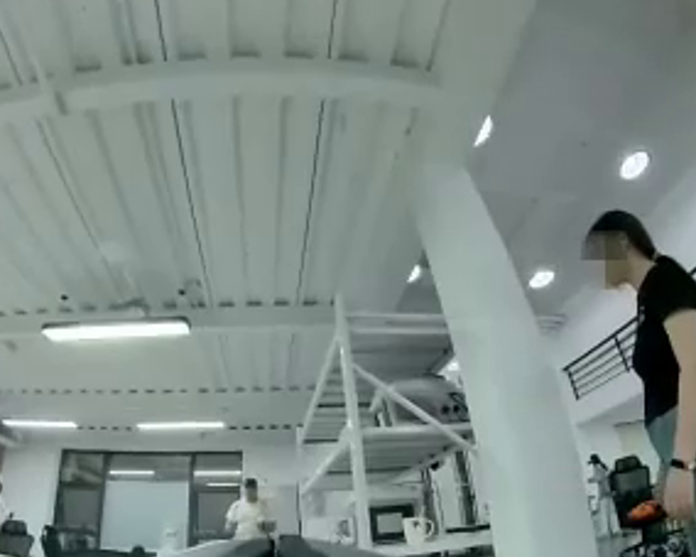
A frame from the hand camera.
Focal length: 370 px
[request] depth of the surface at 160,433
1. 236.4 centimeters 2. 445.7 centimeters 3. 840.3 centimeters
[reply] 2
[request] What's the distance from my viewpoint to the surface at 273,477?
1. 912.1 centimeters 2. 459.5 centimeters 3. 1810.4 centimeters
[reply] 2
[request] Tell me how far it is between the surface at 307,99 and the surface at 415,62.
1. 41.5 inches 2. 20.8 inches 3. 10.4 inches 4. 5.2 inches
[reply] 2
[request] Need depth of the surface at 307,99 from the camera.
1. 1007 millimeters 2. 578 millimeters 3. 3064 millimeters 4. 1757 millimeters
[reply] 4
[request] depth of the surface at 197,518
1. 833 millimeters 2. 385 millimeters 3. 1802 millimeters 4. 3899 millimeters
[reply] 4
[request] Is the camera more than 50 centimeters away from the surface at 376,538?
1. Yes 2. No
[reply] 1
